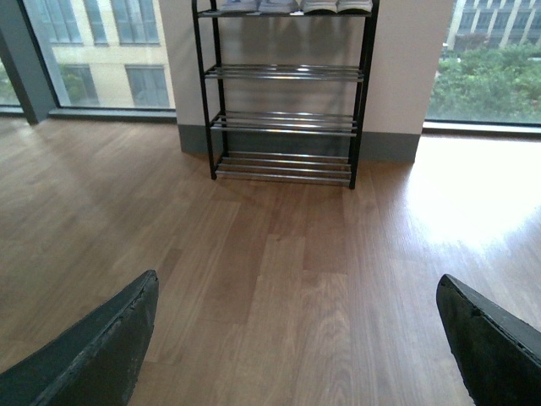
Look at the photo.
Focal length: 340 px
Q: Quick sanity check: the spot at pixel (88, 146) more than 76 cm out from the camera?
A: yes
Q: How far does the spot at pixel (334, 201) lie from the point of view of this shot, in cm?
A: about 111.8 cm
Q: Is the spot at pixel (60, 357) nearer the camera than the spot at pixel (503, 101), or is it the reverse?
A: the spot at pixel (60, 357)
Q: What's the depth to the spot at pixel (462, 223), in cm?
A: about 100.3 cm
